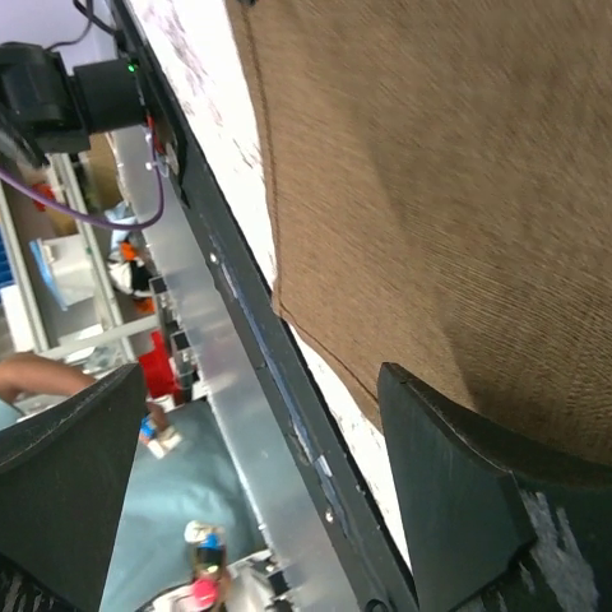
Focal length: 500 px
Input: Is the cloth @ [473, 158] on the gripper's line, within 4.6 centimetres? Reply YES or NO.
Output: NO
Input: gripper pushed 6.1 centimetres where it points... still short of the cloth @ [473, 158]? Reply YES or NO.
Output: NO
